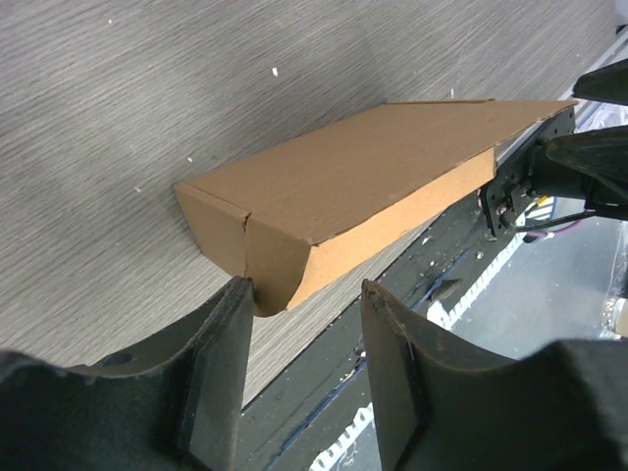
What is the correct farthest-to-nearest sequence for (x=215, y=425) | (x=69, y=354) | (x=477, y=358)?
(x=69, y=354) → (x=215, y=425) → (x=477, y=358)

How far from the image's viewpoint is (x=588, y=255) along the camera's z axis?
2.029 feet

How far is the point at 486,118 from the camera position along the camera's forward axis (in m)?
0.217

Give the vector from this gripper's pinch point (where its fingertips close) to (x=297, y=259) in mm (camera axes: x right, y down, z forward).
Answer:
(-3, -11, -14)

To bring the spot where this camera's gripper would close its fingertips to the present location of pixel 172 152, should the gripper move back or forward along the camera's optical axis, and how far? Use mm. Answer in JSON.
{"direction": "forward", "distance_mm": 73}

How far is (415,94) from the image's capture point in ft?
1.069

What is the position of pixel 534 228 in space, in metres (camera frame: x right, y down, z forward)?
(0.269, -0.012, 0.469)

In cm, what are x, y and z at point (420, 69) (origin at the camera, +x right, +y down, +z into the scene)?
(8.9, -14.2, 32.3)

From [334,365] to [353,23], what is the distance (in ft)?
0.894

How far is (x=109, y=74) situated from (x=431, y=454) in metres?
0.218

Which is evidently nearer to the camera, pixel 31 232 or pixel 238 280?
pixel 238 280

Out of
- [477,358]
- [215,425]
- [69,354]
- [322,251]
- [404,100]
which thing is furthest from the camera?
[404,100]

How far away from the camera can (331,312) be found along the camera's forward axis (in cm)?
32.1

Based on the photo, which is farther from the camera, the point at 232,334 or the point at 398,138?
the point at 398,138

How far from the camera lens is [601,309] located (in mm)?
708

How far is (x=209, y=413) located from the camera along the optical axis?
0.278 feet

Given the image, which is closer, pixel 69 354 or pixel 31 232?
pixel 31 232

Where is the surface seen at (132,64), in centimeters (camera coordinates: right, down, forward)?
(-9.6, -9.2, 20.2)

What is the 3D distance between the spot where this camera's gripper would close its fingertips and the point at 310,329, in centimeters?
17.2

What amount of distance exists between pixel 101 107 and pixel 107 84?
0.47 inches

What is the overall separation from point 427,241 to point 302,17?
22.6cm

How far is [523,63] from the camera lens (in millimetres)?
410

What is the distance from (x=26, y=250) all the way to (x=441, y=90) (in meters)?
0.330

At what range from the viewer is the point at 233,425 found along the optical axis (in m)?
0.111

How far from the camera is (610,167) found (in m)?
0.205

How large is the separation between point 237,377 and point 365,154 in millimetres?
133

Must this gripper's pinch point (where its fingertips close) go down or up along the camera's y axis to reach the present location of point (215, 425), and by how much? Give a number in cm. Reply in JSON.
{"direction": "down", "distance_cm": 2.6}
